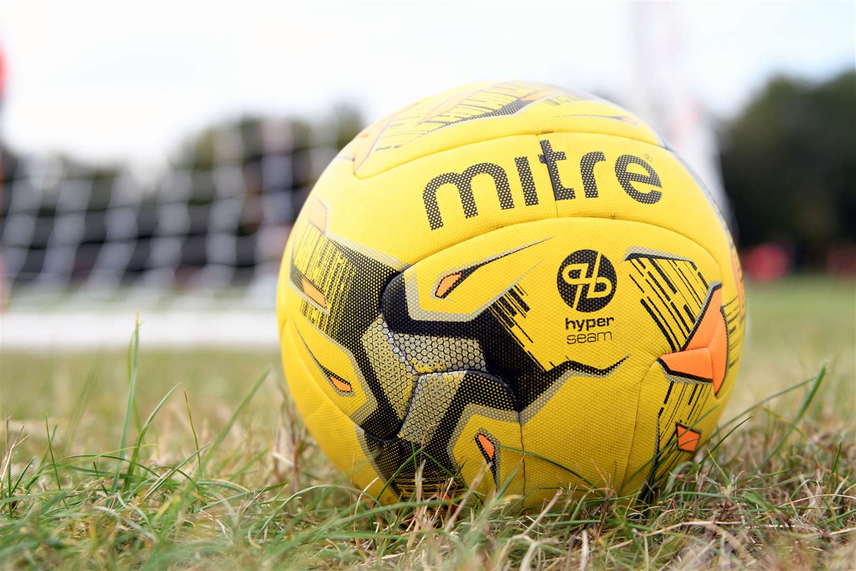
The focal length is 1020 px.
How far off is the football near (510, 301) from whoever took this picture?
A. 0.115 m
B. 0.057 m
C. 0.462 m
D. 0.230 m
C. 0.462 m
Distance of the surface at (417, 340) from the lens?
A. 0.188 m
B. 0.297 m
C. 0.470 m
C. 0.470 m
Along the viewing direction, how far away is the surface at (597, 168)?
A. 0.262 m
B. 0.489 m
B. 0.489 m
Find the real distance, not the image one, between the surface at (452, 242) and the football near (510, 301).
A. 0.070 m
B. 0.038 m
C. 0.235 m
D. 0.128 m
B. 0.038 m
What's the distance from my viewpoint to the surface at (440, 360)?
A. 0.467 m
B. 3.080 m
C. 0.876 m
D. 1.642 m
A. 0.467 m
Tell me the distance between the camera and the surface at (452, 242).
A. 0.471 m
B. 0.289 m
A. 0.471 m
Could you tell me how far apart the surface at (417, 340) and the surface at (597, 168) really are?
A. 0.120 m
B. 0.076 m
A. 0.120 m
